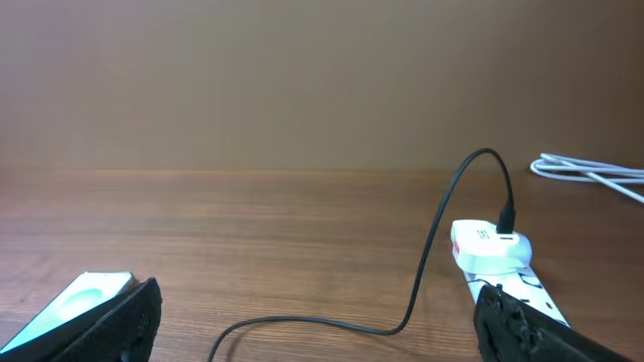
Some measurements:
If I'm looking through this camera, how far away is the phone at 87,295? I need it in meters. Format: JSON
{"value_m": 0.349}
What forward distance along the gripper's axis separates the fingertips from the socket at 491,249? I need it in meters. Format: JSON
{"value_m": 0.191}
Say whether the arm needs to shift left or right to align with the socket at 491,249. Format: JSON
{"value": "right"}
